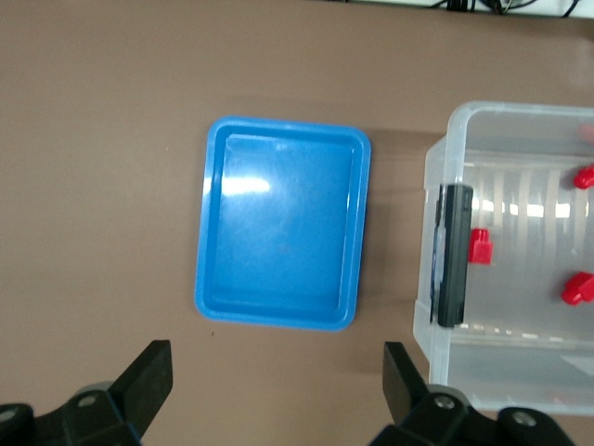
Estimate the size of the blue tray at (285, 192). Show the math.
Physical size ≈ 32.8 cm
Opposite edges: (272, 324), (291, 121)
Size in pixels = √((291 - 272)² + (324 - 121)²) = 204 px
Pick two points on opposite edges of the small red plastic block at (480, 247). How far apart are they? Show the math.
Physical size ≈ 5.6 cm
Opposite edges: (480, 229), (480, 263)
Size in pixels = 263 - 229 = 34 px
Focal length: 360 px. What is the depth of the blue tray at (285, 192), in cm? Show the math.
Depth = focal length · physical size / size in pixels = 360 · 32.8 / 204 = 57.9 cm
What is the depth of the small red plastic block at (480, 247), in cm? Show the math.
Depth = focal length · physical size / size in pixels = 360 · 5.6 / 34 = 59.3 cm
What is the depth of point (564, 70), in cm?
60.2
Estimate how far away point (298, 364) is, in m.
0.620
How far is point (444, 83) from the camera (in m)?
0.602
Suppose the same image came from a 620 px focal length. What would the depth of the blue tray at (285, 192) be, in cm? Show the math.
Depth = focal length · physical size / size in pixels = 620 · 32.8 / 204 = 99.7 cm
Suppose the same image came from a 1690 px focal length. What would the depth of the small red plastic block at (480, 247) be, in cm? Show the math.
Depth = focal length · physical size / size in pixels = 1690 · 5.6 / 34 = 278.4 cm
